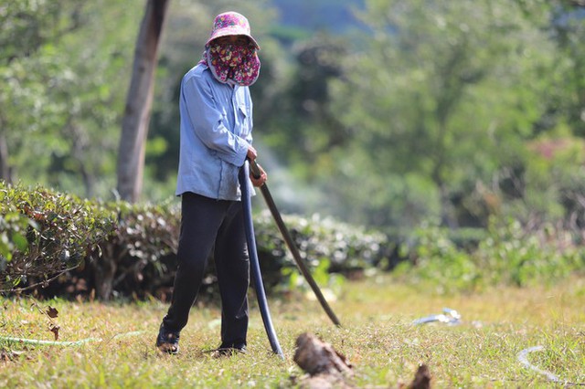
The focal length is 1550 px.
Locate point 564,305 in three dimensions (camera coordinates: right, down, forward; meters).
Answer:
(2.67, 1.09, 15.26)

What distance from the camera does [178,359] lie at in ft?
25.8

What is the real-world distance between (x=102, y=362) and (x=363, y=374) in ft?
3.83

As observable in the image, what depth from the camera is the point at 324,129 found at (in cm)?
6962

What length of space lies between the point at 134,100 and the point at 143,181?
38608 mm

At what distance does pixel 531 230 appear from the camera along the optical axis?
22.8 meters

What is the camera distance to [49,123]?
93.0 feet

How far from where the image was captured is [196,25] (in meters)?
52.3

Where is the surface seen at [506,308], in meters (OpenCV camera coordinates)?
(2.12, 1.13, 15.37)

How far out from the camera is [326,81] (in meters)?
67.4

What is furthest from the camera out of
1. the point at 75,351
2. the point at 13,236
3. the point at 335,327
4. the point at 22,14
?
the point at 22,14

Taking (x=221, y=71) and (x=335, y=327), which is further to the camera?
(x=335, y=327)

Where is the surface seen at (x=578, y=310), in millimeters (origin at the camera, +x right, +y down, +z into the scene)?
(2624, 1062, 14266)

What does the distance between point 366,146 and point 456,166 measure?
3.91m

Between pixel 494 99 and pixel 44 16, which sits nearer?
pixel 44 16

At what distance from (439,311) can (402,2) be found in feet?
109

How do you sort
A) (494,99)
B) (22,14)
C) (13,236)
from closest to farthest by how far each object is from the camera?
(13,236)
(22,14)
(494,99)

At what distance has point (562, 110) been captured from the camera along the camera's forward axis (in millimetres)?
28672

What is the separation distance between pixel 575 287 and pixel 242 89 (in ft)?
33.5

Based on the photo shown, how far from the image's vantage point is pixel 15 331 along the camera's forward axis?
901 cm

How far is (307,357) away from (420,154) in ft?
132

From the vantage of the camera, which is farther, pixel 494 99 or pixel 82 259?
pixel 494 99

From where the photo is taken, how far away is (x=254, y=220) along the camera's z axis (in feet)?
53.1
